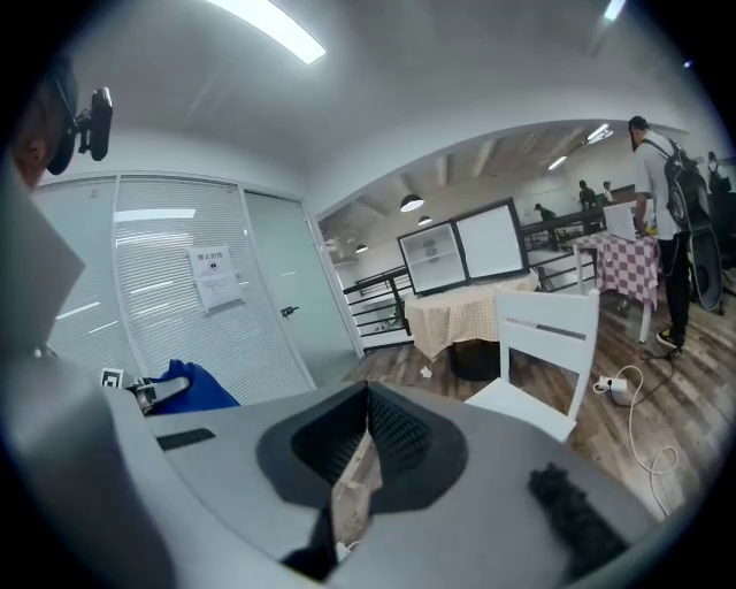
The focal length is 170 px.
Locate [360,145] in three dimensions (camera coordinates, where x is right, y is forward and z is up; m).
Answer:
(-0.146, 1.834, 1.962)

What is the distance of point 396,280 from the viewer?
7.539 feet

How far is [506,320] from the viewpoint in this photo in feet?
1.865

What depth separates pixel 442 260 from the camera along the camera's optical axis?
4.060ft

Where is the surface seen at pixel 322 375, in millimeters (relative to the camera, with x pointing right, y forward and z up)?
(-532, 1748, -855)

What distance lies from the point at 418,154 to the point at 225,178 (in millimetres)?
2027

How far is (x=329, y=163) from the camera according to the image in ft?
6.698

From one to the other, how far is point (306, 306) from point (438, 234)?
4.834 ft

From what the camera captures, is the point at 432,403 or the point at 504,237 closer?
the point at 432,403

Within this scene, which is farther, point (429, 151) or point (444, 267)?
point (429, 151)

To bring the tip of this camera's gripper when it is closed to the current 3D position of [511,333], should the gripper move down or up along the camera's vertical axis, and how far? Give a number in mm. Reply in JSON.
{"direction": "down", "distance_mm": 86}

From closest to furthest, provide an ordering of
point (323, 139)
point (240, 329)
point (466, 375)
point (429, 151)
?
1. point (240, 329)
2. point (466, 375)
3. point (429, 151)
4. point (323, 139)

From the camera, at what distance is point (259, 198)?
5.034 ft

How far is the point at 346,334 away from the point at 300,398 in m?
2.306

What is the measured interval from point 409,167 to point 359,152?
0.699 meters

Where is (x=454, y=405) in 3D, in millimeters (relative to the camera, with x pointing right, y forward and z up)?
(40, 71, -53)

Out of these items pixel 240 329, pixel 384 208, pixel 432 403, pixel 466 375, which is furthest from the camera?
pixel 384 208

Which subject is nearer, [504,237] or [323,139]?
[504,237]

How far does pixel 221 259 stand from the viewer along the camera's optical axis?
1.089 m

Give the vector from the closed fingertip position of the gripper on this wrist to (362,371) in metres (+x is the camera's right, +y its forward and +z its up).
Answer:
(-0.103, 1.931, -0.863)

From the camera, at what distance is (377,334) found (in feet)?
8.390

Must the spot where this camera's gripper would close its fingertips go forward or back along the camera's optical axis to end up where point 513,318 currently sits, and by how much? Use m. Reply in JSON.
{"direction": "forward", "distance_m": 0.421}

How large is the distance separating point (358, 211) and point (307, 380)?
13.891ft

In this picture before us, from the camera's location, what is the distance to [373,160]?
6.011ft

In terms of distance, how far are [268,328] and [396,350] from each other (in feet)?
5.184

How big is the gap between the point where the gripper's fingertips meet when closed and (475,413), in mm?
69

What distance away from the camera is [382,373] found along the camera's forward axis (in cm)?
183.4
